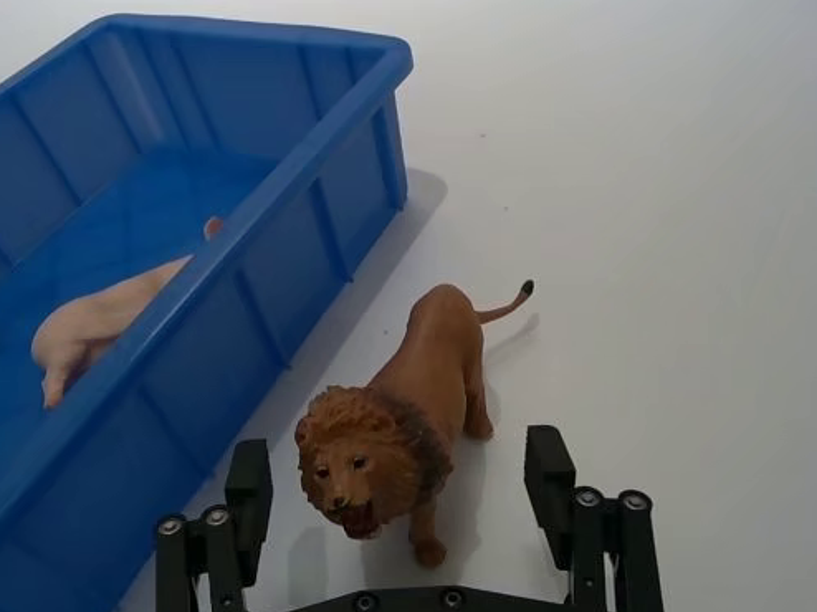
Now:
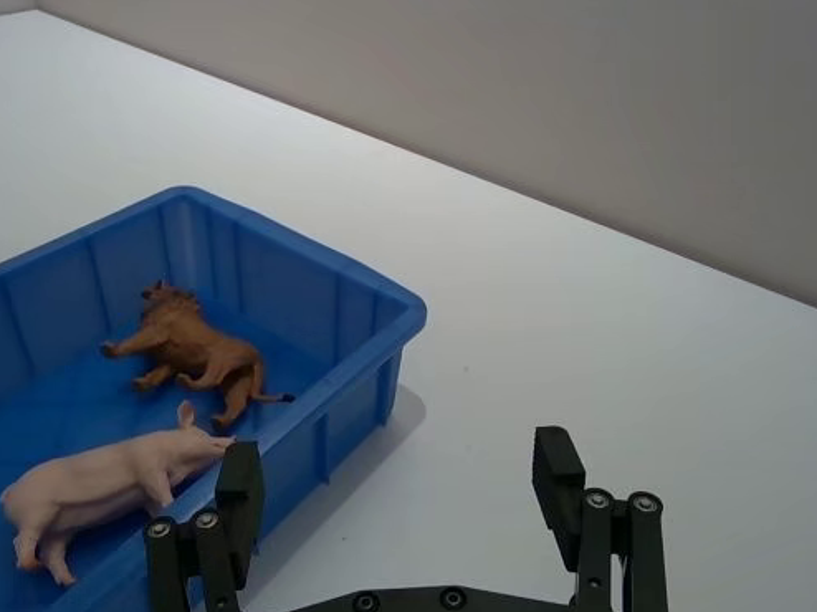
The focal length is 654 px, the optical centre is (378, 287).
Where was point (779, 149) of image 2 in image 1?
out of view
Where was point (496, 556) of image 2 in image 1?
[563, 305]
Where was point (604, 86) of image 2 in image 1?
out of view
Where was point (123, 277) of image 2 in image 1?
[70, 135]
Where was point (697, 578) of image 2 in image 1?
[807, 268]
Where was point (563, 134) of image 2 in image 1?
out of view
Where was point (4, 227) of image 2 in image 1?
out of view
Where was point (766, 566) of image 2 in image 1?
out of view
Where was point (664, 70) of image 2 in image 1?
out of view
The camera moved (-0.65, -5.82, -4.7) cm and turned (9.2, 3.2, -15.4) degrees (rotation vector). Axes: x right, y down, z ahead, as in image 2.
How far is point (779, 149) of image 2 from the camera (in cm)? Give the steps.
In image 1: out of view, so can't triangulate
Estimated depth ≈ 43.6 cm
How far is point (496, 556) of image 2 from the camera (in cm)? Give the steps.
In image 1: (563, 305)
Lens distortion: small
With the camera's turn undone = (563, 305) rotated by (-9.2, -3.2, 15.4) degrees = (503, 454)
Disparity in y = 454 - 556 = -102 px
Pixels from centre = 454 - 287 = 167 px
Depth = (focal length * move down - pixels from centre * move ahead) / disparity = (654 * (-5.82) - 167 * (-4.7)) / (-102) = (-3806.28 - (-784.9)) / (-102) = -3021.38 / (-102) = 29.6 cm
